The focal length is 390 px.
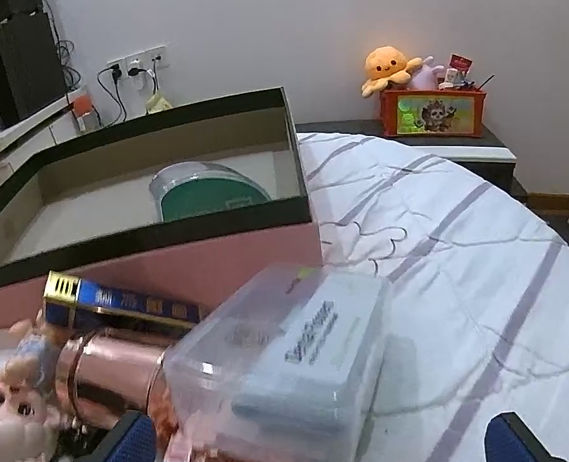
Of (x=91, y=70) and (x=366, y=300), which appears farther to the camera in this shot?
(x=91, y=70)

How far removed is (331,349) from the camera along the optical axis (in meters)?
0.11

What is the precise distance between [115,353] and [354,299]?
0.09 metres

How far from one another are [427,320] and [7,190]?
14.93 inches

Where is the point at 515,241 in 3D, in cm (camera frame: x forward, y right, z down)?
(21.2, 14.0, 0.1)

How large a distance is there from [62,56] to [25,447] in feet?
5.29

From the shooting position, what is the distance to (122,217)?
30.7cm

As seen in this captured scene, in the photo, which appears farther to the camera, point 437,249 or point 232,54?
point 232,54

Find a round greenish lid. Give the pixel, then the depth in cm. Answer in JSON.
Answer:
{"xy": [211, 193], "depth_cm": 20.8}

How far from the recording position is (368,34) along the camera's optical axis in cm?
123.1

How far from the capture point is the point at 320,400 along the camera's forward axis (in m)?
0.10

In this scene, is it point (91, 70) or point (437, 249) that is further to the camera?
point (91, 70)

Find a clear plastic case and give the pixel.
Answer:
[301,359]

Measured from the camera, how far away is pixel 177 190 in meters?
0.20

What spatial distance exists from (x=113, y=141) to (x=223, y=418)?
13.57 inches

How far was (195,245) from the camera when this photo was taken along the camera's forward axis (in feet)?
0.57

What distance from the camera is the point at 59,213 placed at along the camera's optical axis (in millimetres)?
347

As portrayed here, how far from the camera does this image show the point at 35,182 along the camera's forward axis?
14.38 inches

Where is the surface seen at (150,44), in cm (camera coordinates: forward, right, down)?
(128.8, -49.7, -70.5)
